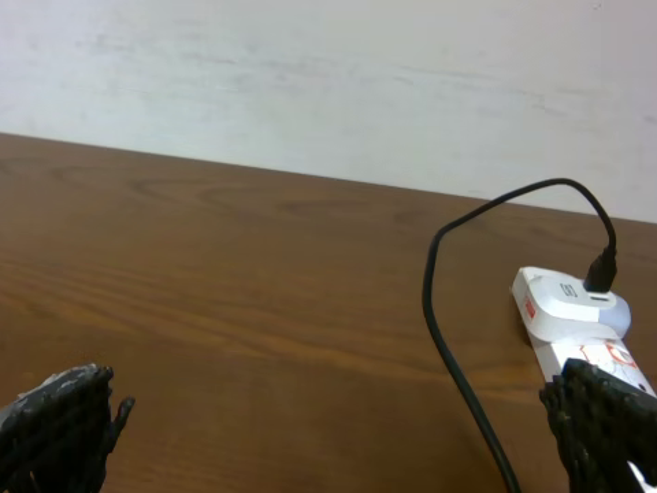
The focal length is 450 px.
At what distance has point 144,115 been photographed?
606mm

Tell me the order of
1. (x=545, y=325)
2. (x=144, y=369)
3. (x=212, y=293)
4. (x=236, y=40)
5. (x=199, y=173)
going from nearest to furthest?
(x=144, y=369), (x=545, y=325), (x=212, y=293), (x=236, y=40), (x=199, y=173)

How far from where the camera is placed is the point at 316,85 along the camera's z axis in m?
0.553

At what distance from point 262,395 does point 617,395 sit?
24.7 centimetres

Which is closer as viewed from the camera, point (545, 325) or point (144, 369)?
point (144, 369)

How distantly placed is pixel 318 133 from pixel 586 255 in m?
0.351

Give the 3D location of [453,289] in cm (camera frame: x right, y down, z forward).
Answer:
(11.7, 4.0, 41.8)

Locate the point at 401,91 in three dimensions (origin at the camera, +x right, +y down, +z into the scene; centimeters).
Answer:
(8.9, -19.0, 54.2)

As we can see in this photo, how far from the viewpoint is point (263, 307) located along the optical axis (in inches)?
14.60

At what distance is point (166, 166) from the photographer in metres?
0.603

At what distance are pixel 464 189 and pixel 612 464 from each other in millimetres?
542

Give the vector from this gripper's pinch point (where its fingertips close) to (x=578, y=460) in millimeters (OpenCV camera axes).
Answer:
(51, 8, -7)

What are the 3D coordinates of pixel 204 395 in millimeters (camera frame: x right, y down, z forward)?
(-82, 98, 291)

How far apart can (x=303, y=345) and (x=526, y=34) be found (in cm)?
42.2

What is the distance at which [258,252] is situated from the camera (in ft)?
1.442

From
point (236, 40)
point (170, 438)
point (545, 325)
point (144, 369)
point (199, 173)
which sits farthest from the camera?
point (199, 173)

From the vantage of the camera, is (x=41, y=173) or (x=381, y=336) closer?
(x=381, y=336)

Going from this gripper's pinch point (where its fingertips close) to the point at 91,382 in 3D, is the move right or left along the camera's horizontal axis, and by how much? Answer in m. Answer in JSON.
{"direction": "left", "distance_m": 0.045}

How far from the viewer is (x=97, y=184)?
0.541 metres

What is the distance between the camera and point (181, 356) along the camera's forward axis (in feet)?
1.040

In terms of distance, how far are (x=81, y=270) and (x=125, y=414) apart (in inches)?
7.27

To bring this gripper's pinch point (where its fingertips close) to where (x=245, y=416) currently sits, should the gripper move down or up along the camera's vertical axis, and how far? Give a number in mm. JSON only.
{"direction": "down", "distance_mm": 73}

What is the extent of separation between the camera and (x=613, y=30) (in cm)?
47.9

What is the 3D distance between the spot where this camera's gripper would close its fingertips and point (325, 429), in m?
0.199

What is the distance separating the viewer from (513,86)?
522 millimetres

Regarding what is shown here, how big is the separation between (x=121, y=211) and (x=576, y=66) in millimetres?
536
